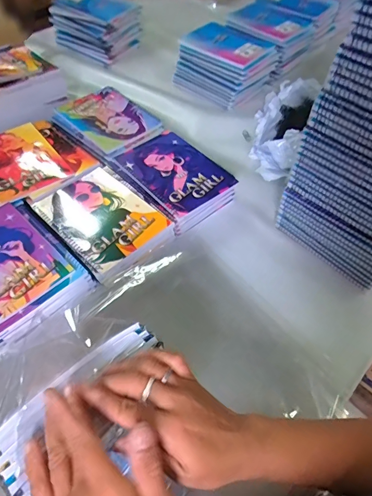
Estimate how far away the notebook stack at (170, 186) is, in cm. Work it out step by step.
Opposite edges: (147, 141), (213, 213)
Actual size ≈ 18.8 cm
Size in the image = √((213 - 147)² + (213 - 141)²) = 98 px
Focal length ≈ 360 px
Distance from the camera = focal length · actual size / size in the image = 360 · 18.8 / 98 = 69.1 cm
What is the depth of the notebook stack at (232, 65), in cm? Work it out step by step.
Opposite edges: (179, 43), (269, 77)
Actual size ≈ 24.8 cm
Size in the image = √((269 - 179)² + (77 - 43)²) = 96 px
Distance from the camera = focal length · actual size / size in the image = 360 · 24.8 / 96 = 93.0 cm
